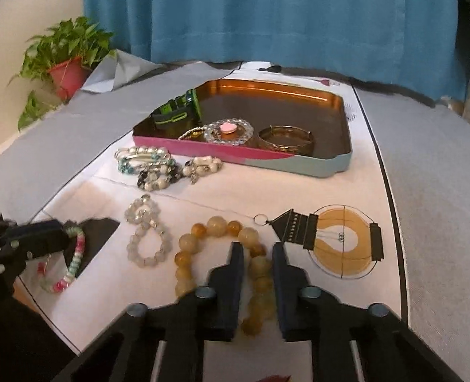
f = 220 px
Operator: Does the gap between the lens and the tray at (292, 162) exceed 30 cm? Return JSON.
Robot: {"answer": false}
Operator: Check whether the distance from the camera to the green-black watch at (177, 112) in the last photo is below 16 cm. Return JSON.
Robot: {"answer": false}
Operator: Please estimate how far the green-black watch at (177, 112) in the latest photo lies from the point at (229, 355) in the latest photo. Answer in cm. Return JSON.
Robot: {"answer_cm": 25.6}
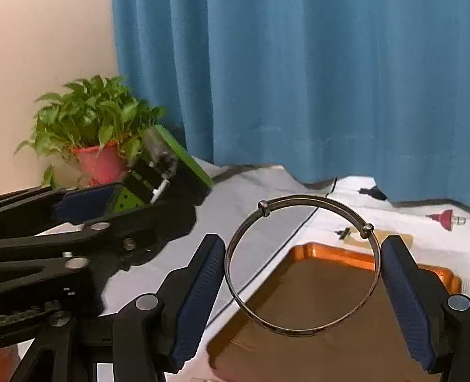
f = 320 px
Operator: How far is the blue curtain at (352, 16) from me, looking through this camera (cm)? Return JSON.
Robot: {"answer_cm": 50.4}
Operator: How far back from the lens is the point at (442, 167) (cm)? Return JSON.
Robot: {"answer_cm": 46.2}
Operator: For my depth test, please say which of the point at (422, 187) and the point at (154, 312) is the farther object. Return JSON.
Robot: {"answer": "point at (422, 187)"}
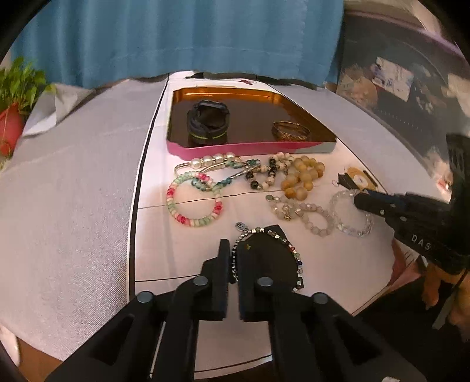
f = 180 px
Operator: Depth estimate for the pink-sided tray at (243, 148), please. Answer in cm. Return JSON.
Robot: {"answer_cm": 20.0}
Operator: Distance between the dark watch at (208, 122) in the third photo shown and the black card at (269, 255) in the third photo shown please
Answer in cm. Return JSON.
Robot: {"answer_cm": 17.9}
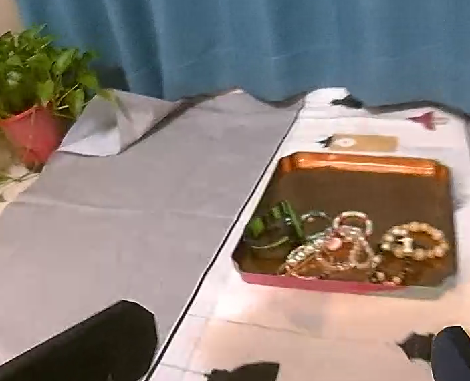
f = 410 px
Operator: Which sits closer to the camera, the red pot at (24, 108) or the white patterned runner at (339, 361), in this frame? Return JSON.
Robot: {"answer": "white patterned runner"}
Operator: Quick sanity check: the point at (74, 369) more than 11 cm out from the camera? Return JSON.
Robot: {"answer": false}
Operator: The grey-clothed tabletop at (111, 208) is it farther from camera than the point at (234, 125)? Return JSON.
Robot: {"answer": false}
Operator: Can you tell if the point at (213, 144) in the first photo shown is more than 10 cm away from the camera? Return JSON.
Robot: {"answer": true}
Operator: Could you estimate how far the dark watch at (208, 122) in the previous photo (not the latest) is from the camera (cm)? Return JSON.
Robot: {"answer_cm": 22.0}
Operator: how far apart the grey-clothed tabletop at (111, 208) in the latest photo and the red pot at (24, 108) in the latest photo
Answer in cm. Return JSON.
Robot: {"answer_cm": 34.2}
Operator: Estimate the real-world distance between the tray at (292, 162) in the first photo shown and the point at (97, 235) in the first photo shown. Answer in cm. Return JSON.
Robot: {"answer_cm": 17.0}
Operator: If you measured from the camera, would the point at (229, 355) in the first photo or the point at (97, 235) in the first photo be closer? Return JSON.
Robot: {"answer": "point at (229, 355) in the first photo"}
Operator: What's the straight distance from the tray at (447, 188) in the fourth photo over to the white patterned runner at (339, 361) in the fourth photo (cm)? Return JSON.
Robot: {"answer_cm": 30.5}
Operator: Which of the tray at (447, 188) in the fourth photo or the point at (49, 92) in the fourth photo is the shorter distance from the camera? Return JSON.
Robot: {"answer": "tray at (447, 188) in the fourth photo"}
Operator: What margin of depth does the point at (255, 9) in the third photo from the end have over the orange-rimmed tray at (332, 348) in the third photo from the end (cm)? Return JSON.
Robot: {"answer_cm": 30.9}
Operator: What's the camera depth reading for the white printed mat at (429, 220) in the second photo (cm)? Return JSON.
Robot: {"answer_cm": 48.7}
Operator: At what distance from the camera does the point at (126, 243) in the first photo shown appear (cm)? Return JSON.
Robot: {"answer_cm": 14.2}
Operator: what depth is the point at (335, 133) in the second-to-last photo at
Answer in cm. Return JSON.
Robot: {"answer_cm": 30.2}
